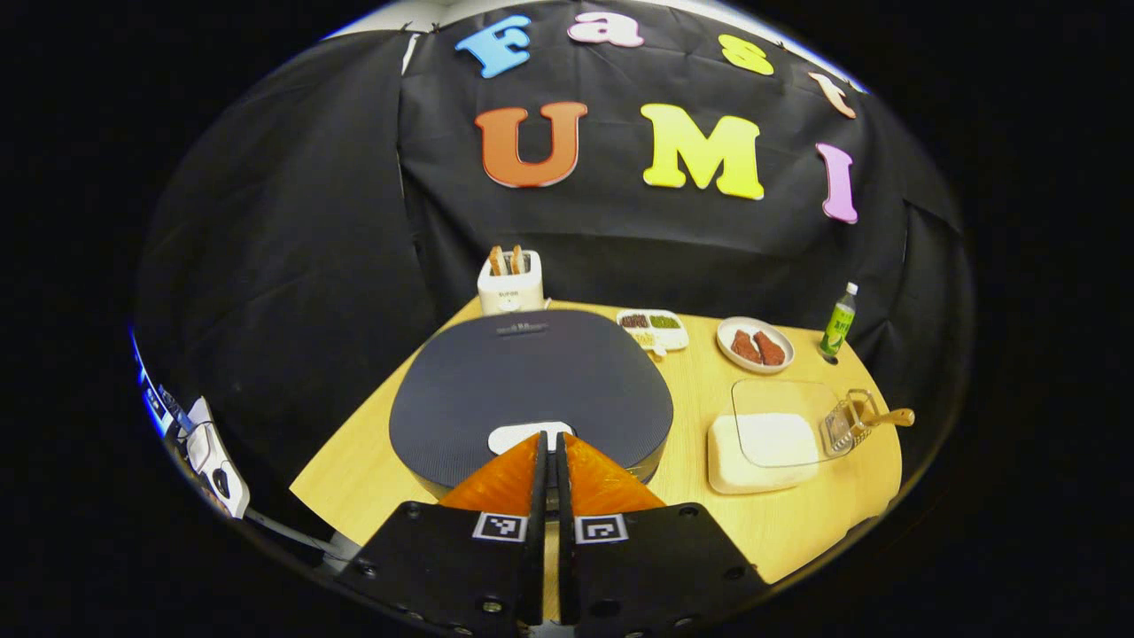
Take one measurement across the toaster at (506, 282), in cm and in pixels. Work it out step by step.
True size ≈ 12.1 cm
Edge pixels: (477, 286), (542, 279)
Apparent size = √((542 − 477)² + (286 − 279)²) = 65 px
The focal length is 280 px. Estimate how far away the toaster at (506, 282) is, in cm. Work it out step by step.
Depth = focal length × true size ÷ apparent size = 280 × 12.1 ÷ 65 = 52.1 cm
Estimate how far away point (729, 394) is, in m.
0.434
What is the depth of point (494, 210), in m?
0.740
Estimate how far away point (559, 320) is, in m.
0.279
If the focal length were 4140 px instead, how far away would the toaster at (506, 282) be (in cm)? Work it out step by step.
Depth = focal length × true size ÷ apparent size = 4140 × 12.1 ÷ 65 = 770.7 cm
